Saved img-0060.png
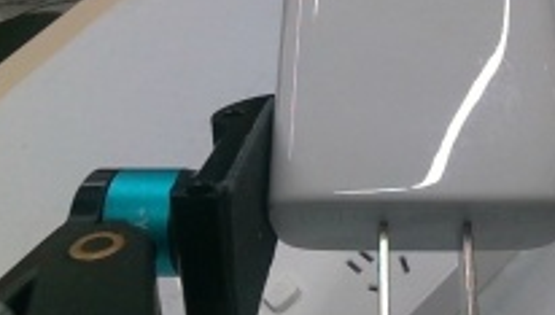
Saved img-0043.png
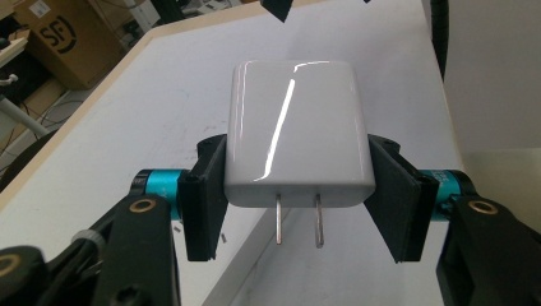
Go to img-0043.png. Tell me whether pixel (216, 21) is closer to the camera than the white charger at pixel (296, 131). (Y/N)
N
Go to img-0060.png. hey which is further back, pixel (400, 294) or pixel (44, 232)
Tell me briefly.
I think pixel (44, 232).
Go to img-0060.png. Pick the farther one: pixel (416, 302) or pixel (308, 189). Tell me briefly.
I'd go with pixel (416, 302).
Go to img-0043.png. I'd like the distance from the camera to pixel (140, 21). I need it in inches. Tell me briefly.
I'd say 78.4 inches.
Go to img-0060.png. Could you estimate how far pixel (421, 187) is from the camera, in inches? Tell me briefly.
Depth: 3.1 inches.
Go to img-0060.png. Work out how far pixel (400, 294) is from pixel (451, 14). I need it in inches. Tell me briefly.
I get 5.6 inches.
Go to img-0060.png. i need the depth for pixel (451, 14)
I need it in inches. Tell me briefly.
3.4 inches, roughly.
